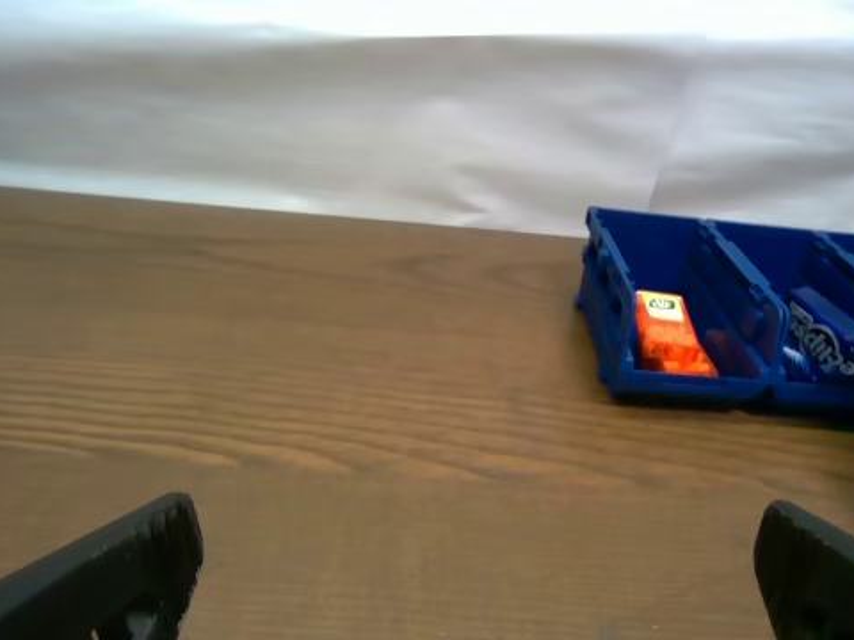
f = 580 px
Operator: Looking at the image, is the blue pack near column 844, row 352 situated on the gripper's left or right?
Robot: Right, I think.
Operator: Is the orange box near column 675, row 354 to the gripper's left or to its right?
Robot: Right, I think.
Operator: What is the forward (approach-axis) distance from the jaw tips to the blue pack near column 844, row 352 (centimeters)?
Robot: Roughly 29.0 cm.
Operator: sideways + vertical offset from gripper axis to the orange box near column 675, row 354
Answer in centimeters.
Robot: It's 12.4 cm right and 12.0 cm down.
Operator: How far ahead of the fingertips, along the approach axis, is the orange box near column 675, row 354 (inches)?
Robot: About 10.9 in, forward only.
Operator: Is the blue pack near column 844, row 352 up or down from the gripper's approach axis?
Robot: Go down.
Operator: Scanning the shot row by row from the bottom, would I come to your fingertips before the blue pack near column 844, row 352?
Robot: Yes.
